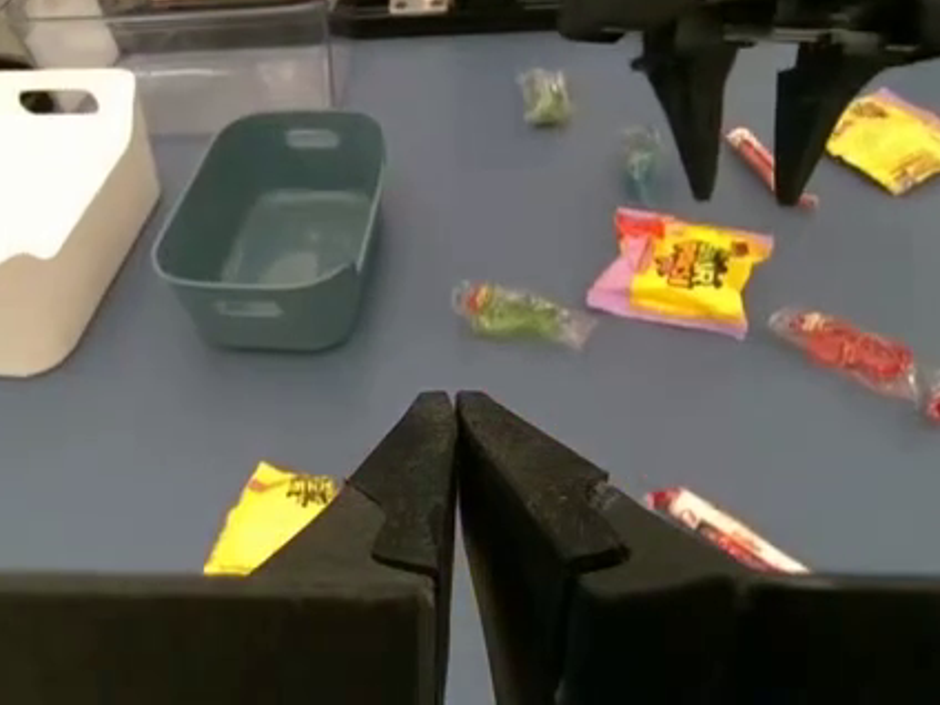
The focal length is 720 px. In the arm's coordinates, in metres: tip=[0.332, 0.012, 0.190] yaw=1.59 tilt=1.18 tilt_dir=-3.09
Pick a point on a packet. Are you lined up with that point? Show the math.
Packet: pixel (692, 264)
Going straight down, the gripper lands: below the picture
Gap right in the picture ~ 0.135 m
Gap up in the picture ~ 0.222 m
Picture right, in the arm's axes = (cos(yaw), sin(yaw)) = (cos(1.59), sin(1.59)) = (-0.019, 1.000)
Picture up, in the arm's axes = (-sin(yaw), cos(yaw)) = (-1.000, -0.019)
Move = gap right * picture right + gap up * picture up = 0.135 * (-0.019, 1.000) + 0.222 * (-1.000, -0.019) = (-0.225, 0.131) m
New position = tip + move = (0.332, 0.012) + (-0.225, 0.131) = (0.107, 0.143) m
Distance to move = sqrt((-0.225)**2 + 0.131**2) = 0.260 m
Lined up (within 0.02 m)? 0.260 >= 0.02, so no
